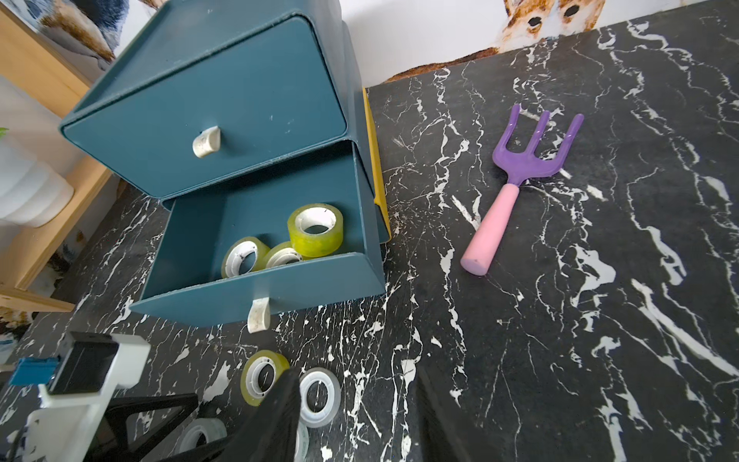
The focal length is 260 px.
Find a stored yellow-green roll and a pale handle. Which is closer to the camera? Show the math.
Stored yellow-green roll: pixel (314, 246), depth: about 21.3 cm
Pale handle: pixel (478, 255), depth: about 24.7 cm
Depths: 21.3 < 24.7
Closer to the camera: stored yellow-green roll
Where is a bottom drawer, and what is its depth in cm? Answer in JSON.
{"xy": [242, 207], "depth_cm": 30.4}
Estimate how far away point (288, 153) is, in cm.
19.6
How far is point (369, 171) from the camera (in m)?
0.237
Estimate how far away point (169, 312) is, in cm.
20.3
